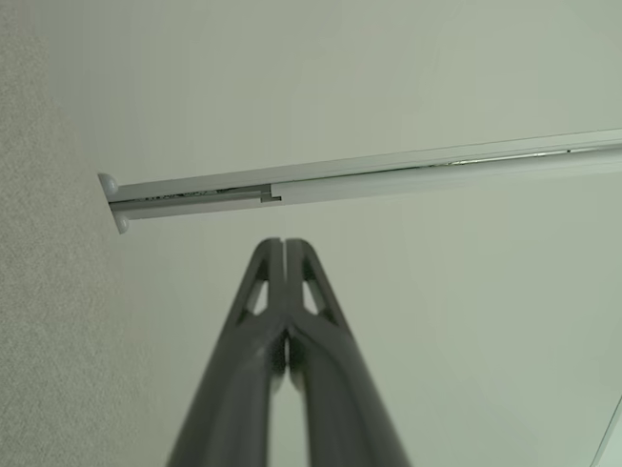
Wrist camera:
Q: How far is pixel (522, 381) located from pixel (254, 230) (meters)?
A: 0.641 meters
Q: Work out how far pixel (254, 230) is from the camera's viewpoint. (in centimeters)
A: 81.2 centimeters
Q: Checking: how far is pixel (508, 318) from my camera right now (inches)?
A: 35.7 inches
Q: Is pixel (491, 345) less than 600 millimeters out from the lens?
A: no
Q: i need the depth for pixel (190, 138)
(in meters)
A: 0.713 meters
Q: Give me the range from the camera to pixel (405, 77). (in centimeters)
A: 65.8 centimeters
